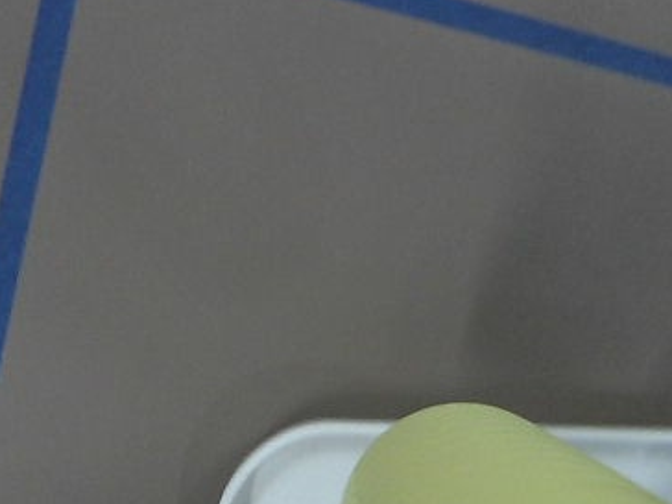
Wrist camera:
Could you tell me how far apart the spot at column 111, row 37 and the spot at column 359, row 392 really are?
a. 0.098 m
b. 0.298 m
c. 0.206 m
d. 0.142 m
d. 0.142 m
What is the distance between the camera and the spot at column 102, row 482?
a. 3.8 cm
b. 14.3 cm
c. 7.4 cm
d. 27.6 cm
d. 27.6 cm
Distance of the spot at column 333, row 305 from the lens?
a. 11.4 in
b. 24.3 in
a. 11.4 in
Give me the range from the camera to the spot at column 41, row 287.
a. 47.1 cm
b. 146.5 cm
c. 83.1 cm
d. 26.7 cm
d. 26.7 cm
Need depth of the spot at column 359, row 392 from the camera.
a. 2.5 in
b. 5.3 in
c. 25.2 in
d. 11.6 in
d. 11.6 in
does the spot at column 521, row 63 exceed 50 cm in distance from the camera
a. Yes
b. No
b. No
